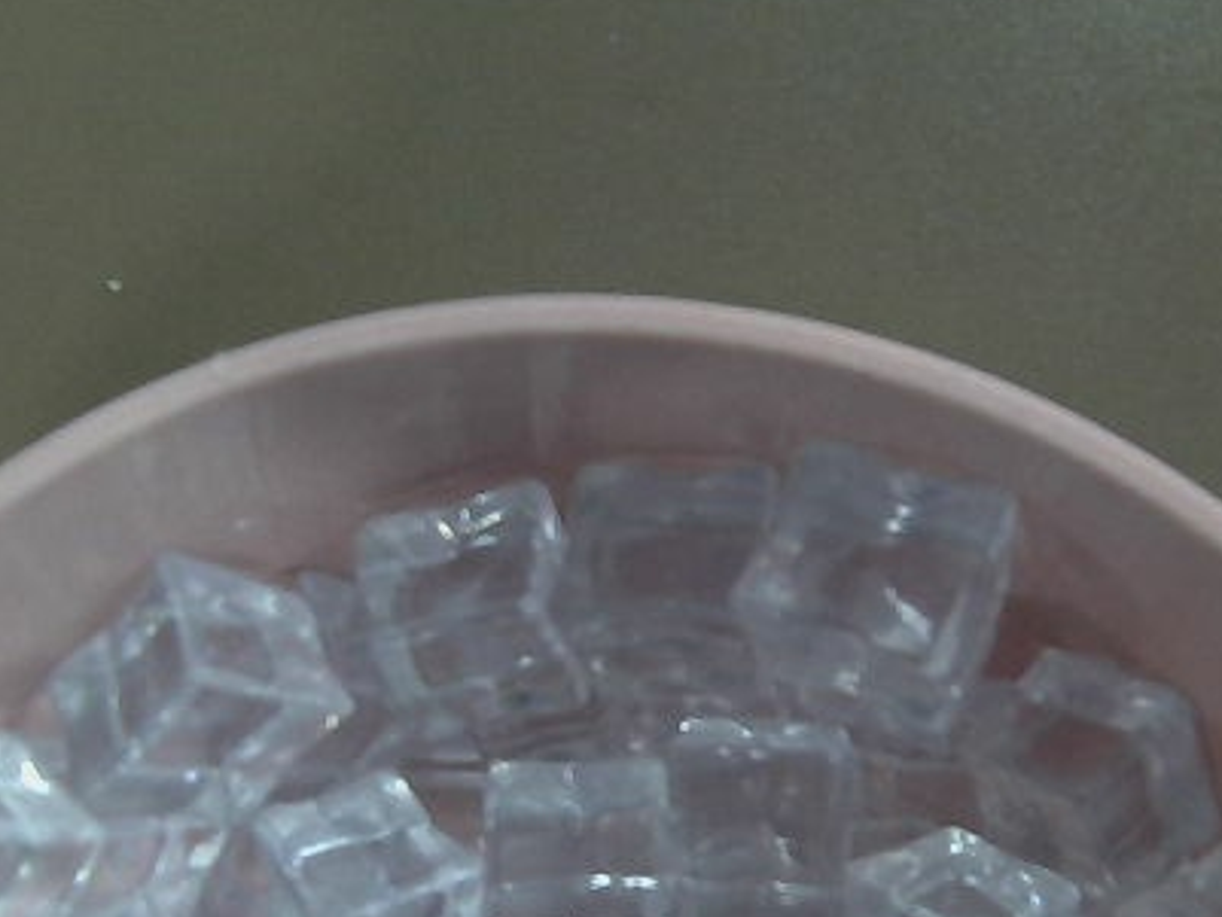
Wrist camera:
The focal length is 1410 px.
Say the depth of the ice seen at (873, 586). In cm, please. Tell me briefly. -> The camera sees the ice seen at (873, 586) at a depth of 15.3 cm.
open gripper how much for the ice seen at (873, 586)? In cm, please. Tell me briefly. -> Edge to edge, the ice seen at (873, 586) spans 2.8 cm.
